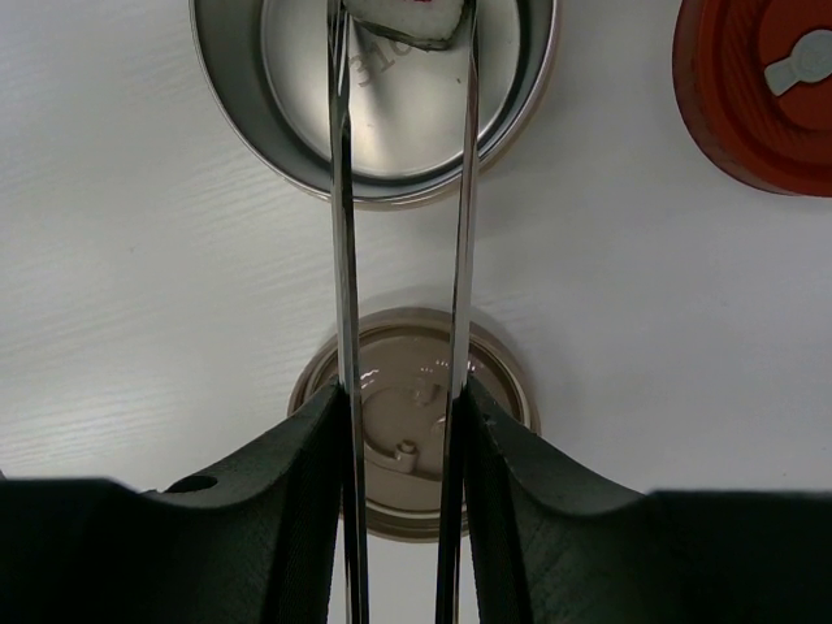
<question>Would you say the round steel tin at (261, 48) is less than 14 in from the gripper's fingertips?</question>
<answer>yes</answer>
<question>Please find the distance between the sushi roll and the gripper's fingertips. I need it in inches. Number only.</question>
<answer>4.6</answer>
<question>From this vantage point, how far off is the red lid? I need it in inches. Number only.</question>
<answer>7.0</answer>
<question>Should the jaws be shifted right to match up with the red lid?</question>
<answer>yes</answer>
